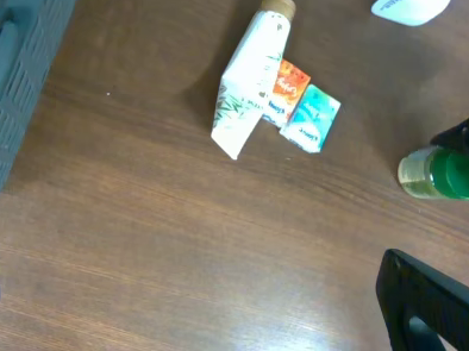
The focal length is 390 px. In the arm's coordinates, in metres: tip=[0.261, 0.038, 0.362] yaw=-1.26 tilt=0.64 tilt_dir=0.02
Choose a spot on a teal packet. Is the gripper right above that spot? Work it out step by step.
Teal packet: pixel (306, 129)
Where the gripper would land: (123, 212)
Gap right in the picture: about 0.222 m
Gap up in the picture: about 0.104 m
Picture right, in the arm's axes = (cos(yaw), sin(yaw)) = (cos(-1.26), sin(-1.26)) = (0.306, -0.952)
Picture up, in the arm's axes = (-sin(yaw), cos(yaw)) = (0.952, 0.306)
Move = gap right * picture right + gap up * picture up = 0.222 * (0.306, -0.952) + 0.104 * (0.952, 0.306) = (0.167, -0.180) m
New position = tip + move = (0.261, 0.038) + (0.167, -0.180) = (0.428, -0.142) m
Distance to move = sqrt(0.167^2 + (-0.180)^2) = 0.246 m
Lined up (within 0.02 m)? 0.246 >= 0.02, so no
